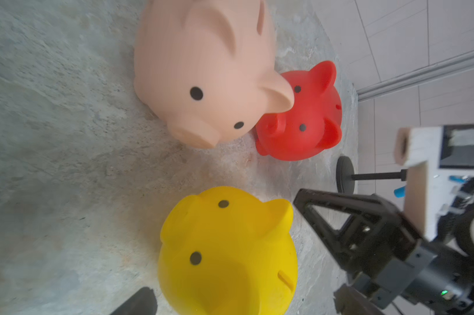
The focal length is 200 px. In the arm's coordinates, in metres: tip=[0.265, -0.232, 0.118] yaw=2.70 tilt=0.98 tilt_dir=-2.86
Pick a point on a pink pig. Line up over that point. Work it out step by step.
Pink pig: pixel (208, 82)
Where the gripper would land: (233, 287)
Offset right in the image ≈ -0.009 m
Offset up in the image ≈ 0.108 m
Image right, in the arm's axes = (cos(yaw), sin(yaw)) = (cos(2.70), sin(2.70)) = (-0.904, 0.427)
Image up, in the arm's axes = (-sin(yaw), cos(yaw)) = (-0.427, -0.904)
Move = offset right * image right + offset up * image up = -0.009 * (-0.904, 0.427) + 0.108 * (-0.427, -0.904) = (-0.038, -0.101) m
New position = tip + move = (0.265, -0.232) + (-0.038, -0.101) = (0.227, -0.333) m
Length of the move = sqrt((-0.038)^2 + (-0.101)^2) = 0.108 m
Lined up to begin with (within 0.02 m)? 0.108 >= 0.02, so no
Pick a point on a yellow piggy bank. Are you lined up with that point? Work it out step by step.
Yellow piggy bank: pixel (228, 271)
Where the gripper would land: (233, 287)
Offset right in the image ≈ 0.000 m
Offset up in the image ≈ 0.007 m
Image right, in the arm's axes = (cos(yaw), sin(yaw)) = (cos(2.70), sin(2.70)) = (-0.904, 0.427)
Image up, in the arm's axes = (-sin(yaw), cos(yaw)) = (-0.427, -0.904)
Move = offset right * image right + offset up * image up = 0.000 * (-0.904, 0.427) + 0.007 * (-0.427, -0.904) = (-0.003, -0.006) m
New position = tip + move = (0.265, -0.232) + (-0.003, -0.006) = (0.262, -0.238) m
Length of the move = sqrt((-0.003)^2 + (-0.006)^2) = 0.007 m
Lined up (within 0.02 m)? 0.007 < 0.02, so yes
